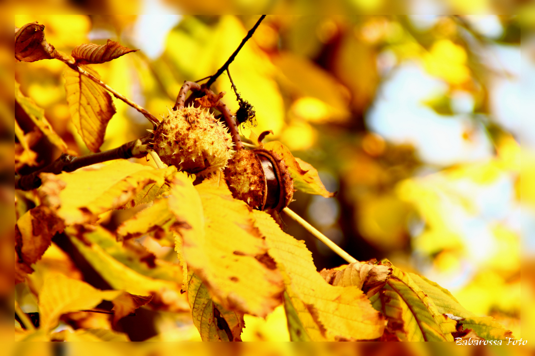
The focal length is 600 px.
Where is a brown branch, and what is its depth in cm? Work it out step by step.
Position in the image: (84, 162)
Edge pixels: (15, 182), (152, 137)
Span in the image = sqrt((152 - 15)**2 + (182 - 137)**2) = 144 px
Actual span ~ 9.8 cm
Depth = focal length * actual span / span in the image = 600 * 9.8 / 144 = 40.8 cm
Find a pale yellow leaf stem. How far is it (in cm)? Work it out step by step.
Position in the image: (320, 236)
Edge pixels: (284, 208), (354, 262)
Span in the image = sqrt((354 - 284)**2 + (262 - 208)**2) = 88 px
Actual span ~ 6.4 cm
Depth = focal length * actual span / span in the image = 600 * 6.4 / 88 = 43.6 cm
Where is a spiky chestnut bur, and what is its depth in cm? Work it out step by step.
Position in the image: (193, 141)
Edge pixels: (157, 129), (231, 155)
Span in the image = sqrt((231 - 157)**2 + (155 - 129)**2) = 78 px
Actual span ~ 4.9 cm
Depth = focal length * actual span / span in the image = 600 * 4.9 / 78 = 37.7 cm
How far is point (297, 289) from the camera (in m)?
0.341
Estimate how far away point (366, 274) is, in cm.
39.3
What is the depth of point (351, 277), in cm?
39.1
